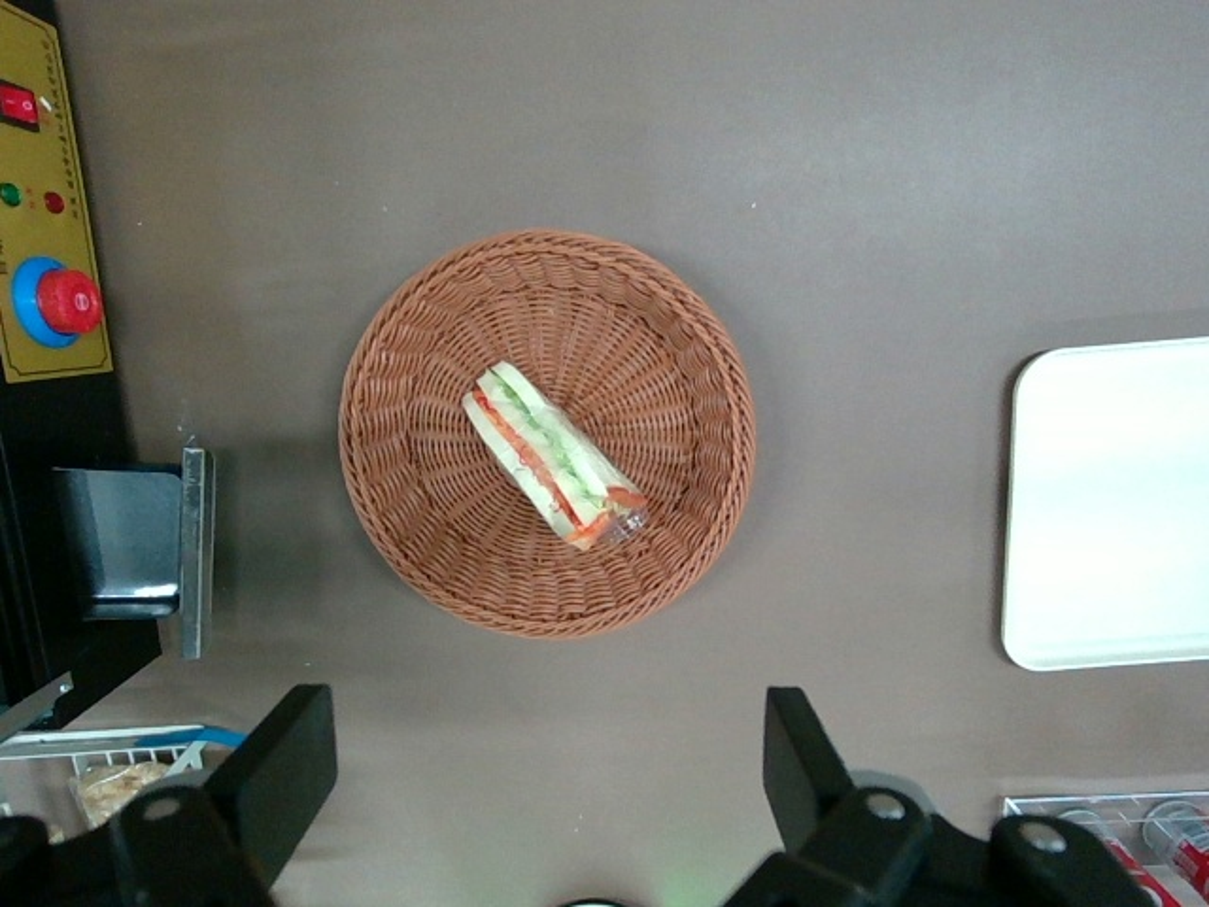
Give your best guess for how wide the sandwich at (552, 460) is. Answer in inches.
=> Somewhere near 2.1 inches.
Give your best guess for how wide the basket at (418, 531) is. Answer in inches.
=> Somewhere near 11.5 inches.
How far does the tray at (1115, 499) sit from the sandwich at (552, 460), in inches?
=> ~17.6 inches
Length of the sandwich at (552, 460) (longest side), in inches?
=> 6.5 inches end to end.
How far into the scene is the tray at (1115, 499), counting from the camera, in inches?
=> 22.5 inches or so.
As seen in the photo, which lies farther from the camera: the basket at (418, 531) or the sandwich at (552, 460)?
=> The more distant is the basket.
